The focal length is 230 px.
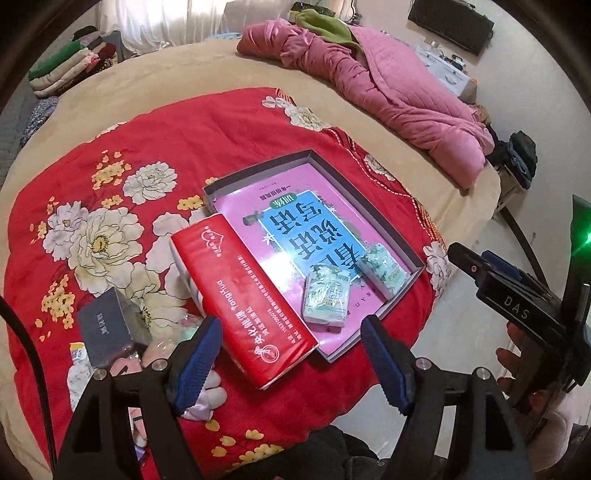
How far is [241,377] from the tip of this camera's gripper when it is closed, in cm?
15.9

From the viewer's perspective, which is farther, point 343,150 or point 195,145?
point 343,150

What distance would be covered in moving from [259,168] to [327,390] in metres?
0.354

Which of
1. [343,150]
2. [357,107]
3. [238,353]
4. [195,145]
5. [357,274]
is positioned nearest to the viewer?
[238,353]

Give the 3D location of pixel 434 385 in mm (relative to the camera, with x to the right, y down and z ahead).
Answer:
(51, 46, 60)

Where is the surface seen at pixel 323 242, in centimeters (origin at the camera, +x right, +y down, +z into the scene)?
(4.5, -2.4, 34.1)

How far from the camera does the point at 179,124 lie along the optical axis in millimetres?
414

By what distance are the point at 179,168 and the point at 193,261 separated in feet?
0.853

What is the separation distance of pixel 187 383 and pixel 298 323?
142mm

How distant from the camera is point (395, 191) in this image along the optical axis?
42.7 centimetres

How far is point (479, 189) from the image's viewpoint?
578 millimetres

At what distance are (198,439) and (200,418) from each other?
0.109 feet

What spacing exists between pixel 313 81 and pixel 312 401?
97.9 centimetres

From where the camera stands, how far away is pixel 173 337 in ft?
0.773

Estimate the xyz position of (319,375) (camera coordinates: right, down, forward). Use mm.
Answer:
(32, 146, 253)

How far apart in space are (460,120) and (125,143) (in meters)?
0.968

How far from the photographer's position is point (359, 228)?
0.368 m

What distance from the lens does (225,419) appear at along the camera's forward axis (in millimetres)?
203

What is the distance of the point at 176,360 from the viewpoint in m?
0.077

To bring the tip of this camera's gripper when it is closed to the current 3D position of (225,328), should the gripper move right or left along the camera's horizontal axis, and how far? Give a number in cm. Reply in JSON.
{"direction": "left", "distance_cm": 6.0}

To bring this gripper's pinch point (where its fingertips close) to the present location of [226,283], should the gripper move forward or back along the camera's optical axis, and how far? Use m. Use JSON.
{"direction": "forward", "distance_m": 0.074}

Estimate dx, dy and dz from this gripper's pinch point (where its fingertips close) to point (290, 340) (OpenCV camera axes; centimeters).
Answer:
(-0.3, 3.9, 6.2)

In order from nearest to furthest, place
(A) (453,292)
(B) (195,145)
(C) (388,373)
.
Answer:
(C) (388,373) < (B) (195,145) < (A) (453,292)

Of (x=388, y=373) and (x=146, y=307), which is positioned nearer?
(x=388, y=373)

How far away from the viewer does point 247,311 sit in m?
0.196

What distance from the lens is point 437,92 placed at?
54.0 cm
